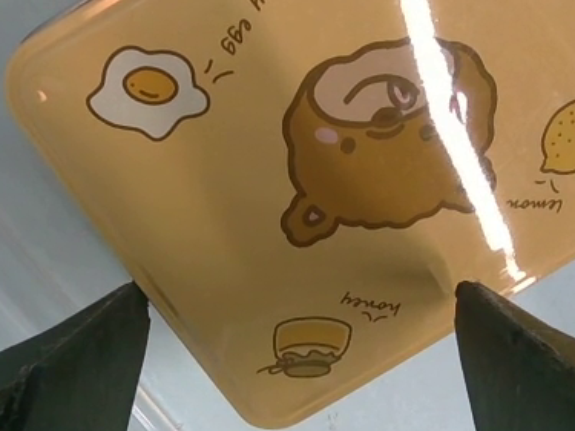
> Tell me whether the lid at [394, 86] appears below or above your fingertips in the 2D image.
The lid at [394, 86] appears above the fingertips in the 2D image.
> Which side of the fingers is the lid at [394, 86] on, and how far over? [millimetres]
For the lid at [394, 86]: 22 mm to the right.
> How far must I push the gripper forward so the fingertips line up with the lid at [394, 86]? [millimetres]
Close to 30 mm.
